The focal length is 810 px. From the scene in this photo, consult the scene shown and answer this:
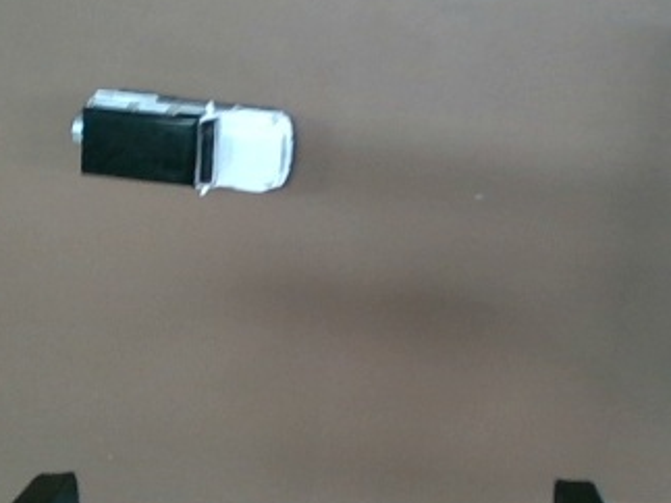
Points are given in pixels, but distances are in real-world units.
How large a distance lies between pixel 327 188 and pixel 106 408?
0.741ft

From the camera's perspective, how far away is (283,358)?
1.858ft

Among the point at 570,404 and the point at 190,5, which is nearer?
the point at 190,5

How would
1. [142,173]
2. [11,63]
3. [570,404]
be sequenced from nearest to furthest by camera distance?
1. [142,173]
2. [11,63]
3. [570,404]

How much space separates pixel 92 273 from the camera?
55.9cm

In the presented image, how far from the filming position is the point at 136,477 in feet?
1.97

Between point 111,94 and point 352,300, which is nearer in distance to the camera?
point 111,94

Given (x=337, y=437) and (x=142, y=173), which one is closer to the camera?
(x=142, y=173)

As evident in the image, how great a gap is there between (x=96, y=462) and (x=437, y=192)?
1.034 ft

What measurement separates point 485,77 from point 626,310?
0.19 meters

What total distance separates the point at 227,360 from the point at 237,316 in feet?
0.11

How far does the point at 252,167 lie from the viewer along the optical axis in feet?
1.65

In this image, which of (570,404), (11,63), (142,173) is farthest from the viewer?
(570,404)

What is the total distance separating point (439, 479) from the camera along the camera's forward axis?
1.916ft

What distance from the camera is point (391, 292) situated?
1.796 ft

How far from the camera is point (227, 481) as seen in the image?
59.6cm

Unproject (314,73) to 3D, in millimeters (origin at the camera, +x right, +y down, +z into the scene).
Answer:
(-13, -114, 510)

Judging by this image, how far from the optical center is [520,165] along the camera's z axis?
51.6 centimetres

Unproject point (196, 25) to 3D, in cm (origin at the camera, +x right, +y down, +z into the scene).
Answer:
(-8.8, -14.3, 50.7)

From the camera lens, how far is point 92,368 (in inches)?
22.79

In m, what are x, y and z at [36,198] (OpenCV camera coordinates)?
(-0.200, -0.036, 0.547)

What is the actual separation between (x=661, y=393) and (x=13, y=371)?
45.5 centimetres

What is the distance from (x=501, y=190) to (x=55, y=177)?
0.30m
